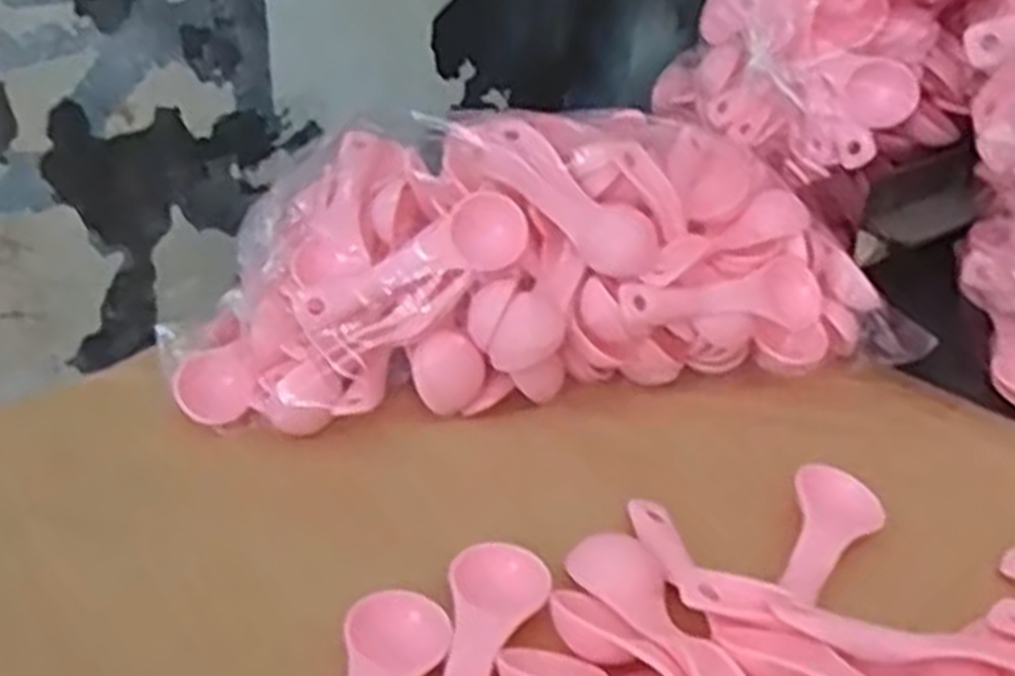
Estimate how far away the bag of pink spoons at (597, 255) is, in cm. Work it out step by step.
Endpoints: (166, 342), (854, 260)
Actual span: about 34.5 cm
Apparent span = sqrt((854 - 166)^2 + (342 - 260)^2) = 693 px
Focal length: about 1060 px
Distance from the camera = focal length * actual span / apparent span = 1060 * 34.5 / 693 = 52.8 cm
